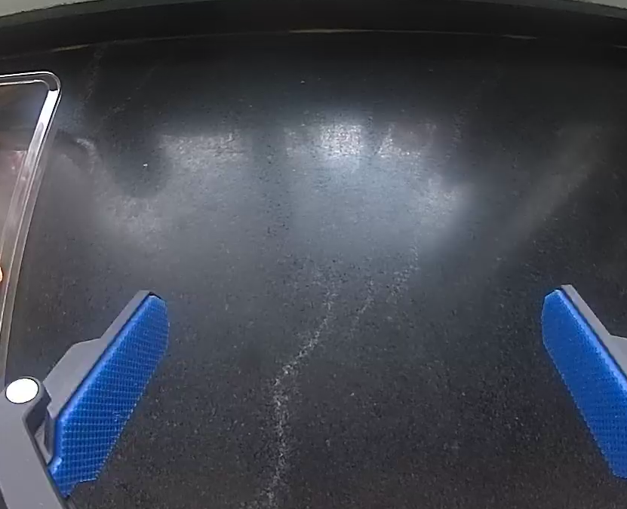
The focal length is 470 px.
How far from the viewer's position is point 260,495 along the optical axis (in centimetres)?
25.2

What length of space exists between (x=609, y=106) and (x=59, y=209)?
1.611ft

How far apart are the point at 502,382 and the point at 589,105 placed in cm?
27.2

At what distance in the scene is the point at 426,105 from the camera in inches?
13.99

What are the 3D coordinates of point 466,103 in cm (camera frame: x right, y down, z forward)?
(12.8, -12.4, 35.8)

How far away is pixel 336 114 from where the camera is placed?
35.0 cm

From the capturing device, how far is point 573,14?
0.36 metres

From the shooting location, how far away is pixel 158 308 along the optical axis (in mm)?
116

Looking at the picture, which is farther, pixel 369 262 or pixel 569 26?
pixel 569 26

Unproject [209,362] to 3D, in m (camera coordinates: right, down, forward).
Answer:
(-0.065, 0.069, 0.282)

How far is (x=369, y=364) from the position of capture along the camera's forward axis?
28.3 centimetres

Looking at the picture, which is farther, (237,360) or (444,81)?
(444,81)

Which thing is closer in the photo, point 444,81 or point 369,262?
point 369,262

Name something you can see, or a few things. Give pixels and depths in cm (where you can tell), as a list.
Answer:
- tabletop (349, 200): 32.3 cm
- clear plastic tray (40, 125)

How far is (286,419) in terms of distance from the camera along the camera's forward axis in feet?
0.89

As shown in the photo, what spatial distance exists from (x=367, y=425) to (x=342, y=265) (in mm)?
106

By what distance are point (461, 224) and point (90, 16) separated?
1.207 ft

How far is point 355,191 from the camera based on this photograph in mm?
326
